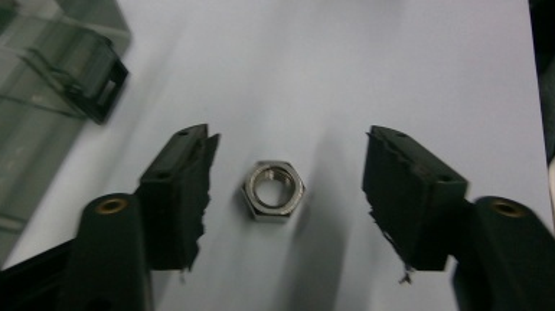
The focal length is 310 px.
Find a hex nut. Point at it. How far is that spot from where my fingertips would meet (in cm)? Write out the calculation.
Where the fingertips would meet: pixel (286, 159), depth ≈ 11.4 cm
Hex nut: pixel (268, 170), depth ≈ 11.8 cm
Forward = object depth - fingertip depth = 11.8 - 11.4 = 0.4 cm
Right of the fingertips ≈ -0.6 cm
Down from the fingertips ≈ 0.5 cm
Straight-line distance = sqrt(forward^2 + right^2 + down^2) = sqrt(0.4^2 + (-0.6)^2 + 0.5^2) = 0.9 cm
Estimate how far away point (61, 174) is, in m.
0.124
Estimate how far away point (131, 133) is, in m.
0.133
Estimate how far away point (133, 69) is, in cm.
14.7
